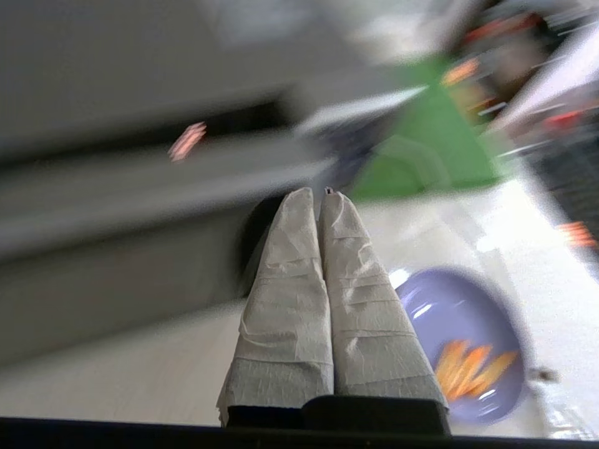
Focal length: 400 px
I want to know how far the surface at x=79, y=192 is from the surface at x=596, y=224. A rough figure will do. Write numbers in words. One thousand two hundred twenty-four millimetres
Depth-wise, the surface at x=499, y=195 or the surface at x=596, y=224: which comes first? The surface at x=499, y=195
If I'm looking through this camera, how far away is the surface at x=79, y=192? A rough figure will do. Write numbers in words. Two hundred fourteen millimetres
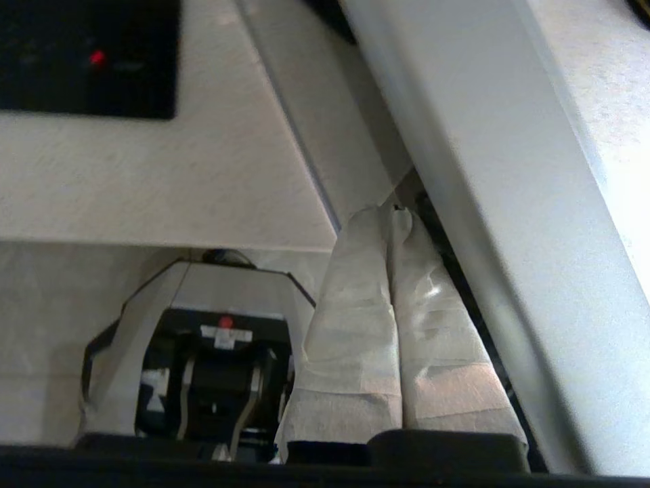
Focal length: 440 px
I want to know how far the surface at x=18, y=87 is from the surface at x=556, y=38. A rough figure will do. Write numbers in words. Four hundred sixty-six millimetres
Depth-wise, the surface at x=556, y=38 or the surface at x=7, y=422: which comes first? The surface at x=556, y=38
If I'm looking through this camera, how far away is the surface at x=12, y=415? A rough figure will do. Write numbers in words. One thousand one hundred ninety-seven millimetres
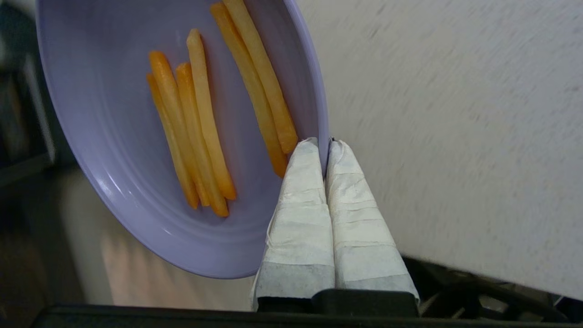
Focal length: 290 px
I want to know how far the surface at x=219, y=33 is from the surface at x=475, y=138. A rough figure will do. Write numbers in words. Two hundred eighteen millimetres
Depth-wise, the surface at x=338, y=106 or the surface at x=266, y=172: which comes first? The surface at x=266, y=172
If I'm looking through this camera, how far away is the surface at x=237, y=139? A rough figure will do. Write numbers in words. One hundred eighty-seven millimetres
